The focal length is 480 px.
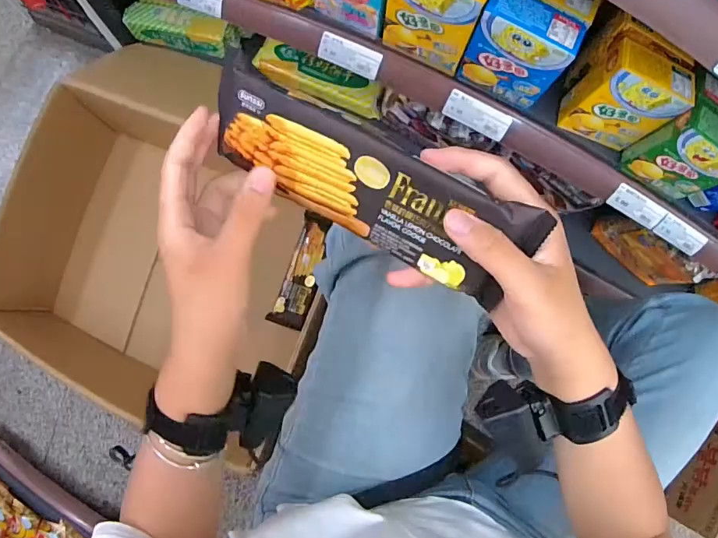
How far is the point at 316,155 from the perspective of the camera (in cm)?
25.8

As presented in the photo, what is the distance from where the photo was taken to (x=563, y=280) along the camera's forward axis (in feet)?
0.786

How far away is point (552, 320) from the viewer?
9.26 inches

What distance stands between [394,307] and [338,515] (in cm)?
17.5

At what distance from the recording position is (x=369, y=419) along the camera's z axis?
42.3 cm

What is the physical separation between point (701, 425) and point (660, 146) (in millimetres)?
317

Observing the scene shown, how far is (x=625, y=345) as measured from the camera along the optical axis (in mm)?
506

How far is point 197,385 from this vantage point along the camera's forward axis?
0.904 feet

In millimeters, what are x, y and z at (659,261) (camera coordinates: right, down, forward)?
(472, -9, 655)

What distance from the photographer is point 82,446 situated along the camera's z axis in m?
0.879

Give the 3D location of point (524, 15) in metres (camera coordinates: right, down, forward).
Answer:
(0.140, -0.221, 0.360)

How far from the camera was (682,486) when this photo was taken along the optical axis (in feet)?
2.501

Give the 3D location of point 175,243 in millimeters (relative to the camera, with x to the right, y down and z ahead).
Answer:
(-106, -14, 263)

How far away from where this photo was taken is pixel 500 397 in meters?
0.292
